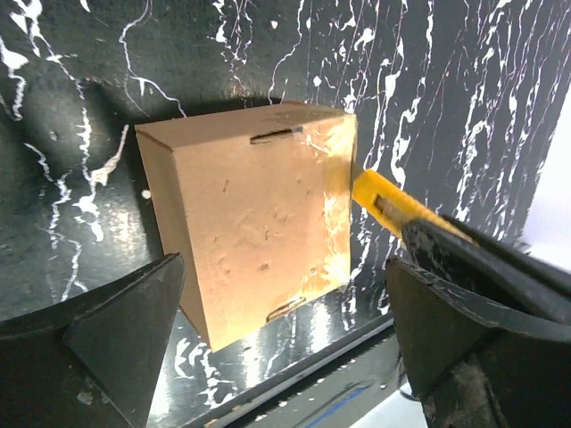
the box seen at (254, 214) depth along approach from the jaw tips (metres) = 0.03
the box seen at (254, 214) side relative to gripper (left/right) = left
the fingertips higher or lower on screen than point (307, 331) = higher
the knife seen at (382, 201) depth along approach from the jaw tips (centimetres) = 4
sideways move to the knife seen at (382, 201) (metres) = right by 0.05
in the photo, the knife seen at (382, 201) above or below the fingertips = above
